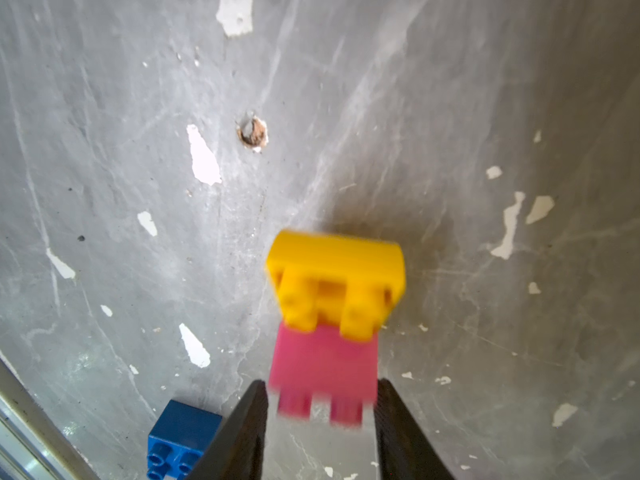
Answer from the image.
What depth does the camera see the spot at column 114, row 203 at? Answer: 4 inches
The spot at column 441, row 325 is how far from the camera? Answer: 5 inches
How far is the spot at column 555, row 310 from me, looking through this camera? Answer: 4 inches
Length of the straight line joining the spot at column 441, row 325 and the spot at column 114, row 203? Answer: 6 inches
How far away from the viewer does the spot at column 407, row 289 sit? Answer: 4 inches
